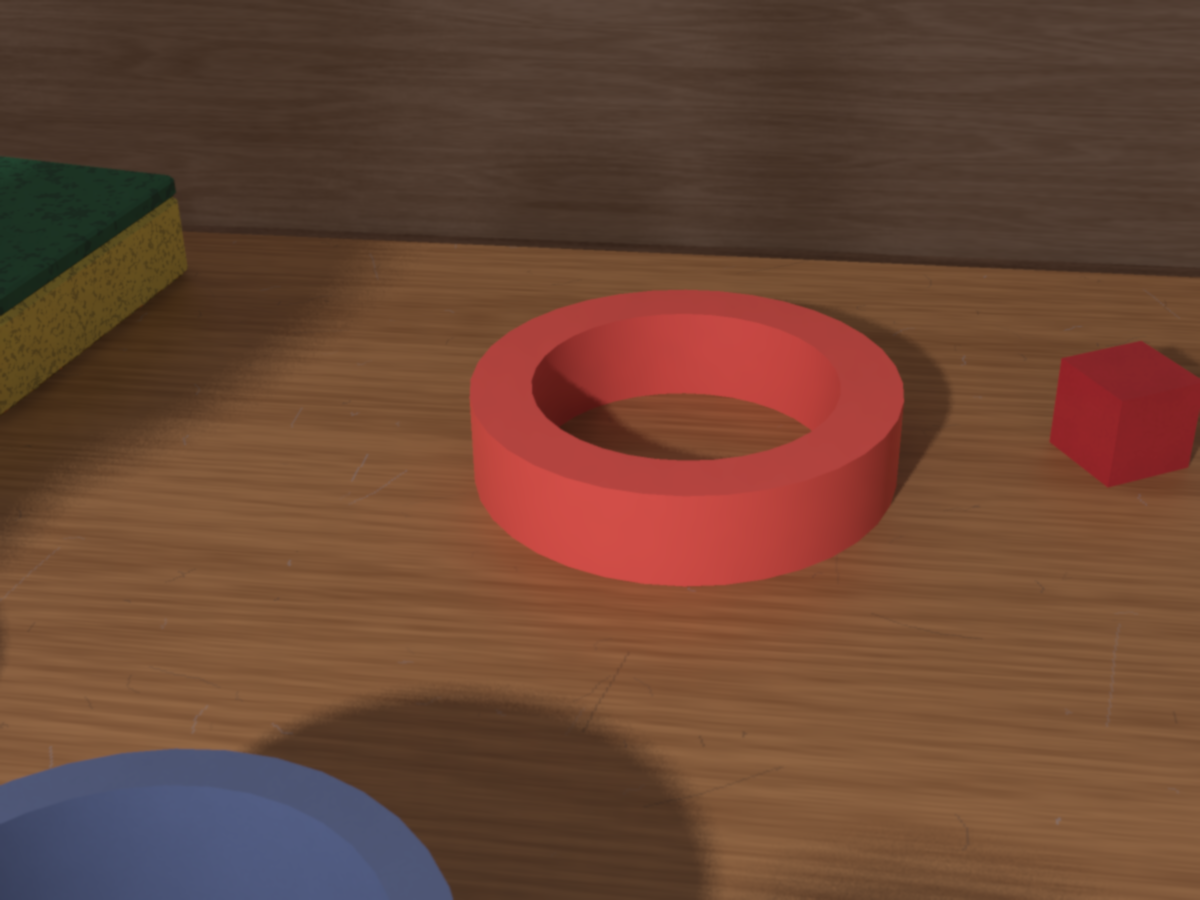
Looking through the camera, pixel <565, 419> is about 437 mm away.
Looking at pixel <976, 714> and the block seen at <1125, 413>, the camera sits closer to pixel <976, 714>.
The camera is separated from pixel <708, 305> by 443 mm.
